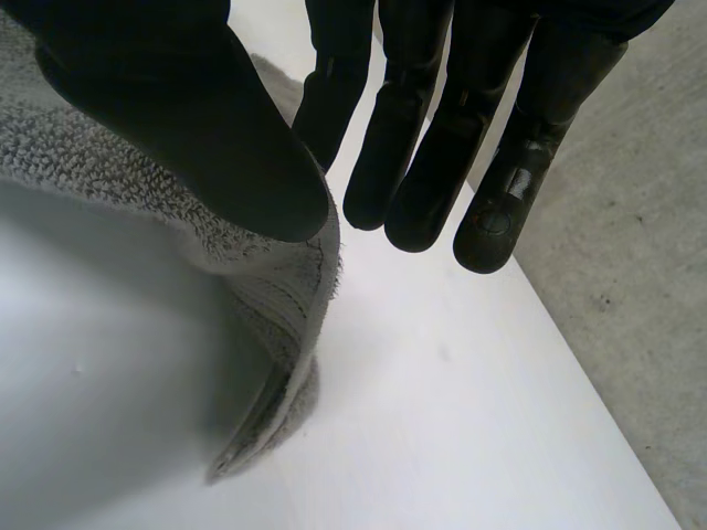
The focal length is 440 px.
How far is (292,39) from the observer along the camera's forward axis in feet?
1.990

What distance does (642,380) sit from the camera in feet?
1.872

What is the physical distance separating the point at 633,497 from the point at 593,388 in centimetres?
13.7

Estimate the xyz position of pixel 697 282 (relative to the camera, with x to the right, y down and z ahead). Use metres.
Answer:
(0.431, 0.026, 0.533)

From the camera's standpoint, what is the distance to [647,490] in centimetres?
54.3

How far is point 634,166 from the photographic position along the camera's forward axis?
1.889 feet

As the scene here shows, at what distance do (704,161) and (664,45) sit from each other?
16.0 centimetres

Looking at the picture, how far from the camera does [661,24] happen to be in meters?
0.558

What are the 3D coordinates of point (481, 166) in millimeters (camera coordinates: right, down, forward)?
(216, -156, 713)

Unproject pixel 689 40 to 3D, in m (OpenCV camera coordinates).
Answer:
(0.424, -0.276, 0.539)

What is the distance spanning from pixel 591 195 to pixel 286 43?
0.473 meters

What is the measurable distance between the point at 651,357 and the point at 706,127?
0.295 m

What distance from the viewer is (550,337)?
60.2 centimetres

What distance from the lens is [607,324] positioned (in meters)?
0.597

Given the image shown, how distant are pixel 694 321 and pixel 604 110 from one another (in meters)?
0.300

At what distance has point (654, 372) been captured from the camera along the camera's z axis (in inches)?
22.12

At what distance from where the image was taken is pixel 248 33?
52.4cm

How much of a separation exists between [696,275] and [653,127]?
19.7 centimetres
